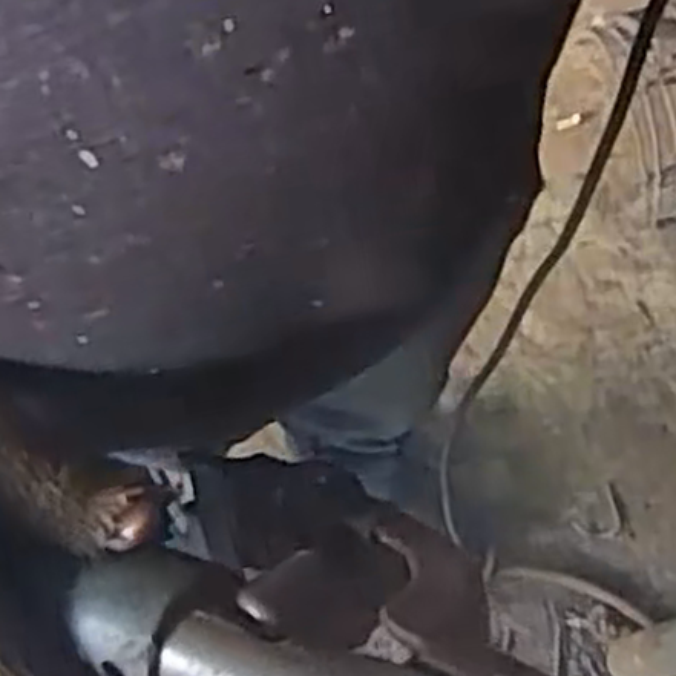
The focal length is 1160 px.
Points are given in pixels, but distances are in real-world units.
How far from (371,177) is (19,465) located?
0.111 m

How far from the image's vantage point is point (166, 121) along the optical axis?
0.773 feet

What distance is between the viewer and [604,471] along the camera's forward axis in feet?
4.011

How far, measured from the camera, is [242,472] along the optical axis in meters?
0.332

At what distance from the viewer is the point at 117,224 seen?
25.1 cm

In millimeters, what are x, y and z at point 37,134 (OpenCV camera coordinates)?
(-60, -40, 232)

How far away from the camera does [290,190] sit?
26.3 cm

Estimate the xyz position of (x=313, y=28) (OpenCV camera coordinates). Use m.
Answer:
(-0.005, -0.060, 0.236)

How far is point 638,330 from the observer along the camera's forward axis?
50.68 inches

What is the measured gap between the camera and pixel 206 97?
235 millimetres

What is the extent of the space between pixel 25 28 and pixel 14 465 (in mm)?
111

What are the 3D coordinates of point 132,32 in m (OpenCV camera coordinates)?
(-0.039, -0.057, 0.223)

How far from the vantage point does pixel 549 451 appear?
1.225 metres

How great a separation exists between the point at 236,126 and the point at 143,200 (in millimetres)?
25

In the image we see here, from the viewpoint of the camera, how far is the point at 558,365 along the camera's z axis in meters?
1.267
